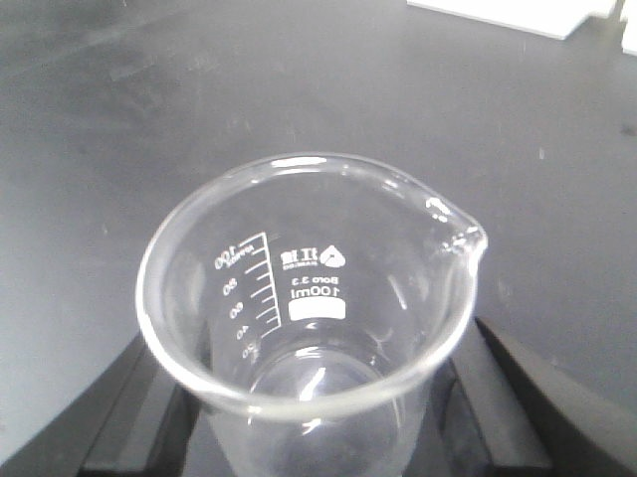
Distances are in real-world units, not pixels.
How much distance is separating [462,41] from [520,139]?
0.139 metres

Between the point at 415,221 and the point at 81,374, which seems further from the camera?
the point at 81,374

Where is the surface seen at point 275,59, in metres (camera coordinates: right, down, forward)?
(-0.032, -0.124, 0.367)

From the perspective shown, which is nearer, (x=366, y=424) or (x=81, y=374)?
(x=366, y=424)

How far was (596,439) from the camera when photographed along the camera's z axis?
0.208 ft

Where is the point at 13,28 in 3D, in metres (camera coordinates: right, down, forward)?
(-0.261, -0.168, 0.423)

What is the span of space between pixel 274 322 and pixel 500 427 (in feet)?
0.239

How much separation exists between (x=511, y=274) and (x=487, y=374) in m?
0.127

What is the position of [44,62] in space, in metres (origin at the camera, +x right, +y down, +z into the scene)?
(-0.205, -0.122, 0.371)

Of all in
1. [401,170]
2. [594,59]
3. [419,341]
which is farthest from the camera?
[594,59]

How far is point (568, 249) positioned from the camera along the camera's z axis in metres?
0.216

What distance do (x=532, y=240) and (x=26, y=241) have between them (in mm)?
229

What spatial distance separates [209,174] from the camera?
0.263m

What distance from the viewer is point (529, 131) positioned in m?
0.287

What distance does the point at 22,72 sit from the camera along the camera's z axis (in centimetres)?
35.9

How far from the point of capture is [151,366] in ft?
0.288

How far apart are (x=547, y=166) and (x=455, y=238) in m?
0.184

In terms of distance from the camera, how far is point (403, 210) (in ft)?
0.381

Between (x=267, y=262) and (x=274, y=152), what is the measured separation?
0.526ft

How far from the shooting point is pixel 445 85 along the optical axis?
1.086 ft

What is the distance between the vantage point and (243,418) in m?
0.080

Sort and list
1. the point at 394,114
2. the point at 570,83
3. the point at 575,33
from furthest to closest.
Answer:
the point at 575,33 → the point at 570,83 → the point at 394,114

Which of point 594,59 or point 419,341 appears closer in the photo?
point 419,341
